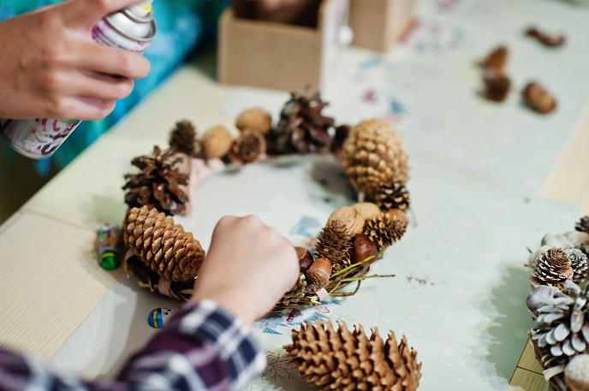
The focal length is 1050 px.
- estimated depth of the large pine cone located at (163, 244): 982 millimetres.
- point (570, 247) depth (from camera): 1025 millimetres.
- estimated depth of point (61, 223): 1105 millimetres.
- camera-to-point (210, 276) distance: 857 millimetres.
